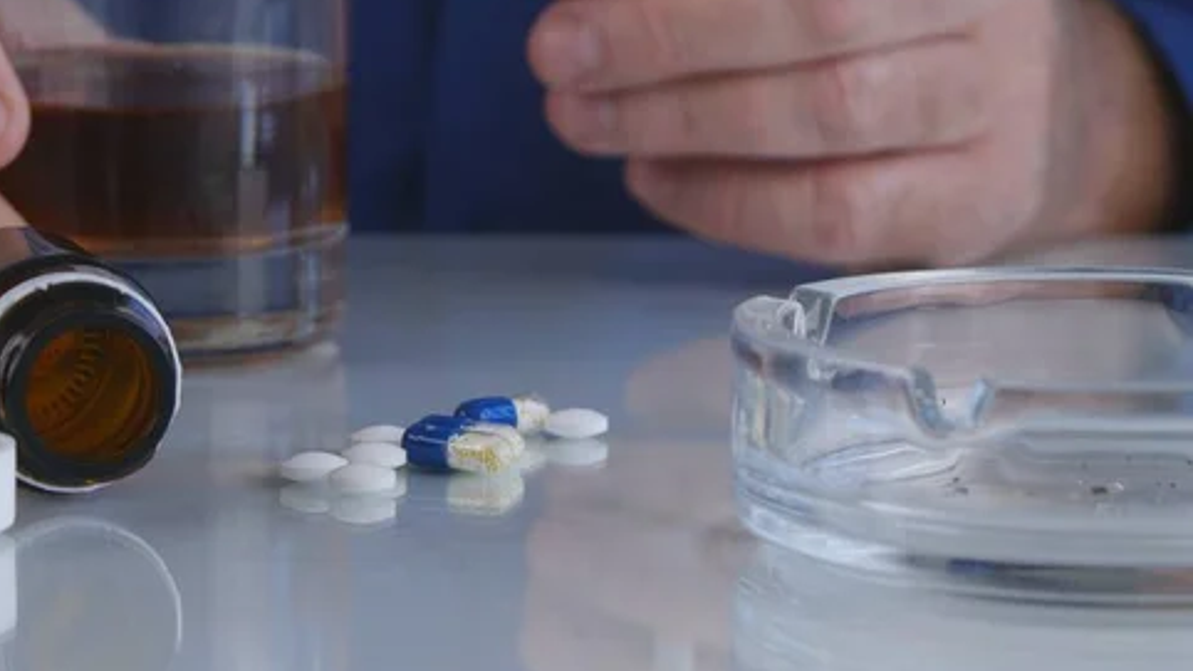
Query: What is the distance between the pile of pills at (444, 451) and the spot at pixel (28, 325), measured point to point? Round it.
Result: Around 7 centimeters
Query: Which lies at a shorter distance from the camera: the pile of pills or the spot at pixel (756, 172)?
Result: The pile of pills
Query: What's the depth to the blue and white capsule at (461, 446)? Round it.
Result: Around 63 centimeters
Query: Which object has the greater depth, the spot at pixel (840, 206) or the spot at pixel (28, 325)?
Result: The spot at pixel (840, 206)
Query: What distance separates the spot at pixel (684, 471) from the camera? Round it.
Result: Around 64 centimeters
